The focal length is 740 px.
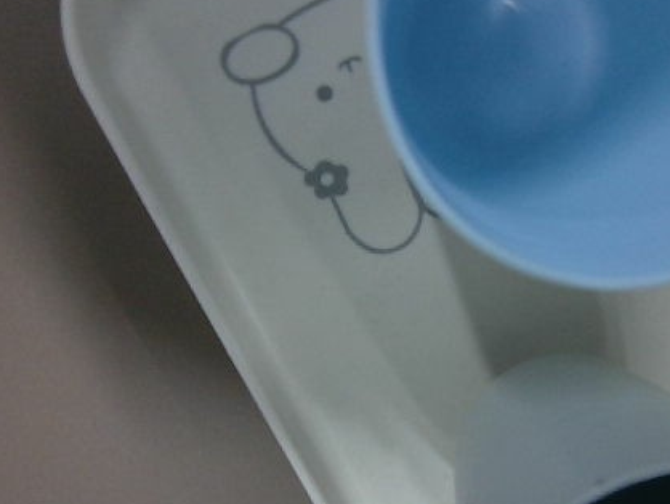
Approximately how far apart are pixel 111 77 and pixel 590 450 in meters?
0.132

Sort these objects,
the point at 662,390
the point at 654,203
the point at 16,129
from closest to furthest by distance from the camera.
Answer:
1. the point at 654,203
2. the point at 662,390
3. the point at 16,129

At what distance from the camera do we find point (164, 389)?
7.80 inches

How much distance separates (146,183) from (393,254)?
6.2cm

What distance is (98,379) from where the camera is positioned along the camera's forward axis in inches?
7.76

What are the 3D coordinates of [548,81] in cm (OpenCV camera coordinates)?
(5.3, -4.2, 18.2)

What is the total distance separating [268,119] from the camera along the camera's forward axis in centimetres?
18.4

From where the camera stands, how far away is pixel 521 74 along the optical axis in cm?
18.2

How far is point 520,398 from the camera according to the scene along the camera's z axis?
167 mm

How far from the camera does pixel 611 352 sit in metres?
0.198

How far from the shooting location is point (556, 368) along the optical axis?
0.182 metres

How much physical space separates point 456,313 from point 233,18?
0.297 ft

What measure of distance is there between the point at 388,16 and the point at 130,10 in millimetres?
58

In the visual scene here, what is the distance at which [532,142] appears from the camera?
7.20 inches

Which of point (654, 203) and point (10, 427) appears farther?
point (10, 427)

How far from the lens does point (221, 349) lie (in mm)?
196

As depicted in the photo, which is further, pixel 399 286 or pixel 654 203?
pixel 399 286

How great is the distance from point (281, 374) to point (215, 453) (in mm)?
29

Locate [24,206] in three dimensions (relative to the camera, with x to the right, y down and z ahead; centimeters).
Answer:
(-7.4, -1.1, 18.8)

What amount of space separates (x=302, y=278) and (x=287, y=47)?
56mm

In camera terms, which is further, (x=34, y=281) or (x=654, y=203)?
(x=34, y=281)

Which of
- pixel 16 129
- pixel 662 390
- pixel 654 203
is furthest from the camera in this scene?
pixel 16 129

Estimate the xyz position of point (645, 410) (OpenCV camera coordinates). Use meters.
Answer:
(0.062, 0.032, 0.142)
